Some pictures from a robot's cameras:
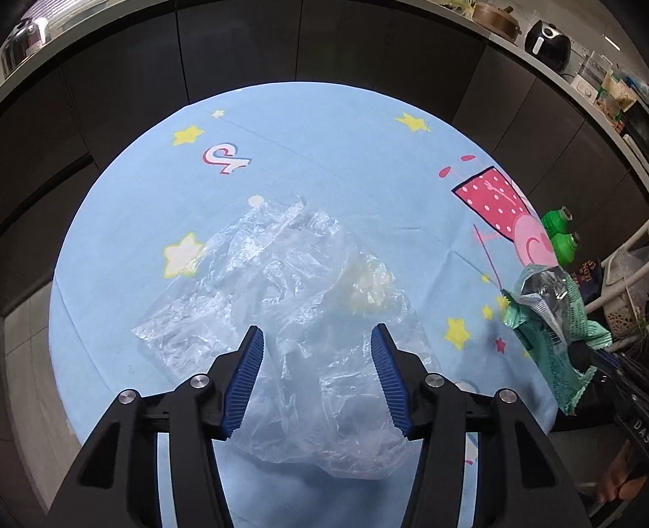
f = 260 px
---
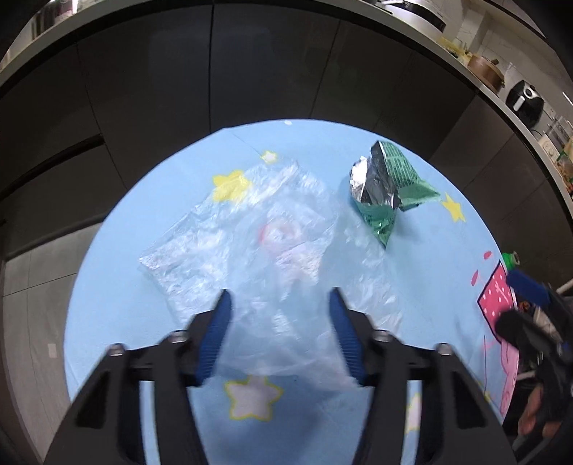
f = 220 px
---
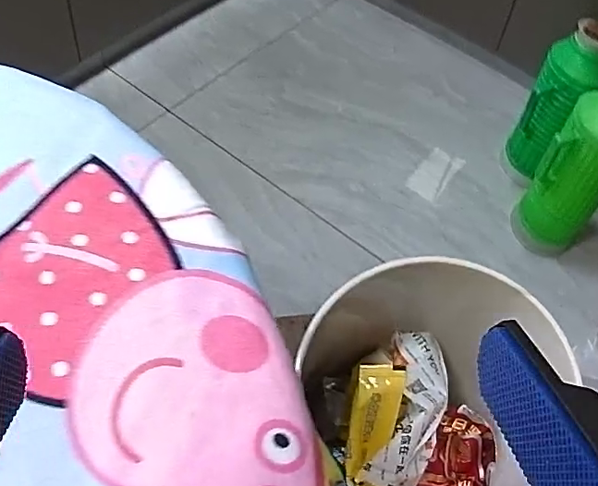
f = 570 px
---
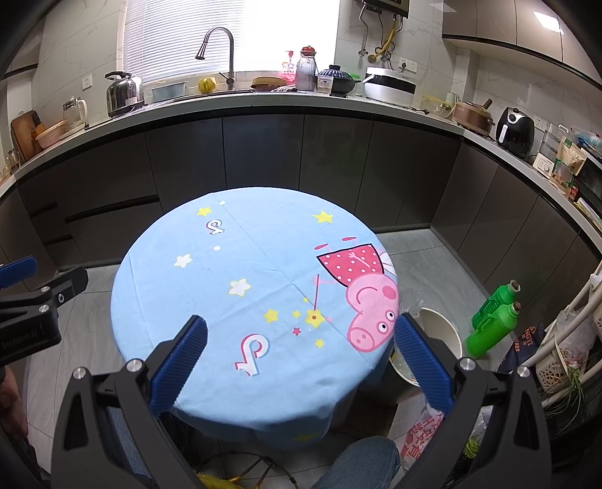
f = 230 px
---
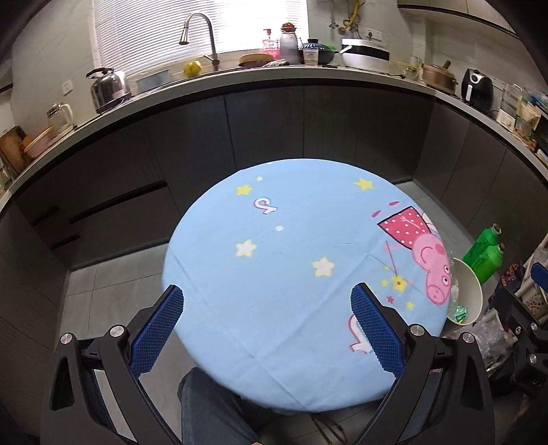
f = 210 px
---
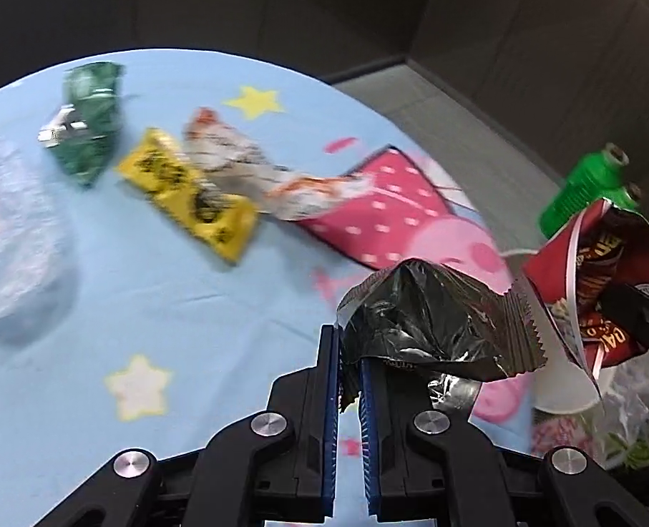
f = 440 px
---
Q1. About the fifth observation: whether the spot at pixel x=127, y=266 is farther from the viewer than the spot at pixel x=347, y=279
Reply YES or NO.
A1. YES.

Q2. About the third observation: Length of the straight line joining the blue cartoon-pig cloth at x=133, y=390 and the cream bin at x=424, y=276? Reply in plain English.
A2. About 9.4in.

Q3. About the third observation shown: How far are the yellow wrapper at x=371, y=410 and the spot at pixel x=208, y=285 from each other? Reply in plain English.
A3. Roughly 8.2in in a straight line.

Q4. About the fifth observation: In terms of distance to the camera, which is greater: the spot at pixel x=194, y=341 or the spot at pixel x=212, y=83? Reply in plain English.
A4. the spot at pixel x=212, y=83

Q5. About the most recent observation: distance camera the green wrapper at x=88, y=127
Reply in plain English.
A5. It's about 10.9in away.

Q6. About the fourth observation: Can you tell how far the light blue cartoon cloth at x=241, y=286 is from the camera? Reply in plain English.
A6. The light blue cartoon cloth at x=241, y=286 sits about 14.9in away.

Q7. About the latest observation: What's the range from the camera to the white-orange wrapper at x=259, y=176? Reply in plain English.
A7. Looks like 10.8in.

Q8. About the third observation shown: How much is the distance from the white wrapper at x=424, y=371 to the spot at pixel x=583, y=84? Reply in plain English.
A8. Looks like 26.3in.

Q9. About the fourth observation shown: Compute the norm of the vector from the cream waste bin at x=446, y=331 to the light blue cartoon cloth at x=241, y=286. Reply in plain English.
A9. It's about 18.4in.

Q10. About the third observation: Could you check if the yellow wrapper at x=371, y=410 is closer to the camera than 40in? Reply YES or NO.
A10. YES.

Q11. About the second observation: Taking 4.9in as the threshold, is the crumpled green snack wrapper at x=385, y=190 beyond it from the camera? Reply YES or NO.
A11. YES.

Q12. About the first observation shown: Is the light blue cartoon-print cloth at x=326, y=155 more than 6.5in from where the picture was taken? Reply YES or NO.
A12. YES.

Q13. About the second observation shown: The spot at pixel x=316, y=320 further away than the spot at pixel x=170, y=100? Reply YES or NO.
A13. NO.

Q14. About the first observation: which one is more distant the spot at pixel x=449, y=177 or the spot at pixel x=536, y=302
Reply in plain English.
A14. The spot at pixel x=449, y=177.

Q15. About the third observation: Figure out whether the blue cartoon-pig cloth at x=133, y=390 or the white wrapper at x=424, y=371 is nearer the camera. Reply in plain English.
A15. The blue cartoon-pig cloth, it seems.

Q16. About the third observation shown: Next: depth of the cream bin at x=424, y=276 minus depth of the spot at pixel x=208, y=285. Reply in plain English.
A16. It's 5.8in farther away.

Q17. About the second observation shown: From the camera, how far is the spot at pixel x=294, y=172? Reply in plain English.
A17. The spot at pixel x=294, y=172 sits about 8.4in away.

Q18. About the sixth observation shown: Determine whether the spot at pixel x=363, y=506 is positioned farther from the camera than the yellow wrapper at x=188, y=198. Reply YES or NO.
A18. NO.

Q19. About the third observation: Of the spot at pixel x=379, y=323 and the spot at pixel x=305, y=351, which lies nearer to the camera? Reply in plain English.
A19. The spot at pixel x=305, y=351.

